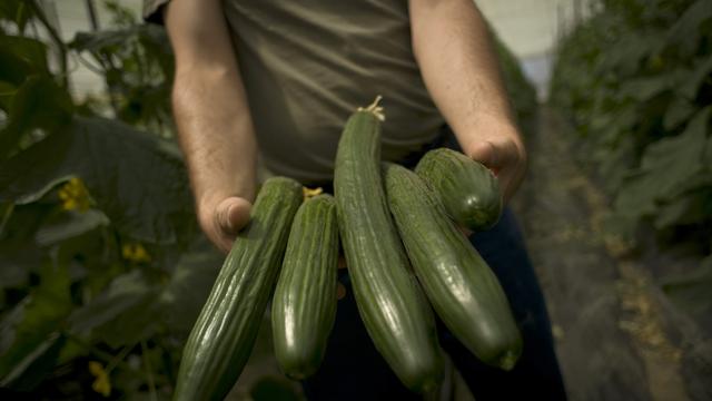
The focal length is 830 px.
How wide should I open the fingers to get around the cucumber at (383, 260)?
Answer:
Approximately 2.0 inches
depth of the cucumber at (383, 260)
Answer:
Approximately 28.8 inches
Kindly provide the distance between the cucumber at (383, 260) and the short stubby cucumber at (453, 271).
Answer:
Approximately 2.7 inches
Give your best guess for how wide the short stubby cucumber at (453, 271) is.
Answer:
Approximately 2.1 inches
